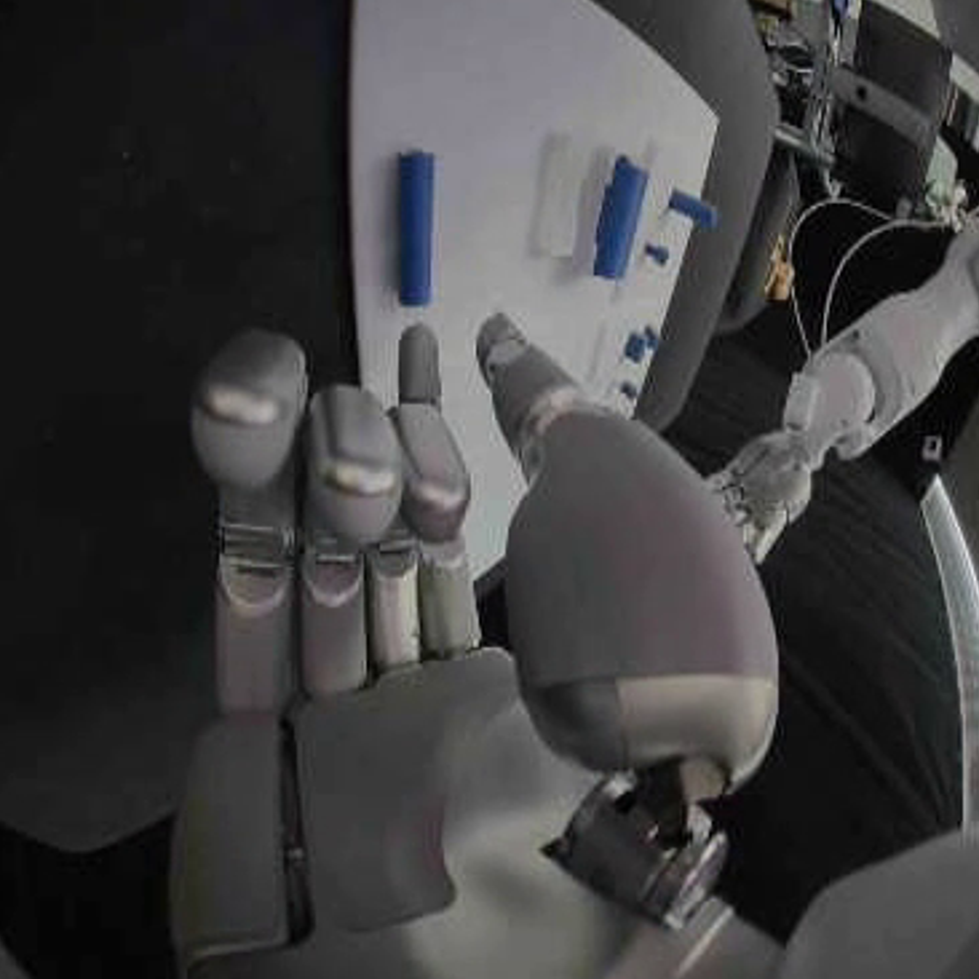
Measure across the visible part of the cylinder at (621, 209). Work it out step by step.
Actual size ≈ 5.9 cm
Endpoints: (606, 279), (631, 164)
Size in the image = √((631 − 606)² + (279 − 164)²) = 118 px
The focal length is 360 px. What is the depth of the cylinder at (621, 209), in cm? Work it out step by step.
Distance from the camera = focal length × actual size / size in the image = 360 × 5.9 / 118 = 18.0 cm
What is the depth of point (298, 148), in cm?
9.9
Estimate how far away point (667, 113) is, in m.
0.204
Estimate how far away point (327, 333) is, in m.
0.142
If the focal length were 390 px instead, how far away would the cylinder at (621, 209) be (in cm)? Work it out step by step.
Distance from the camera = focal length × actual size / size in the image = 390 × 5.9 / 118 = 19.5 cm
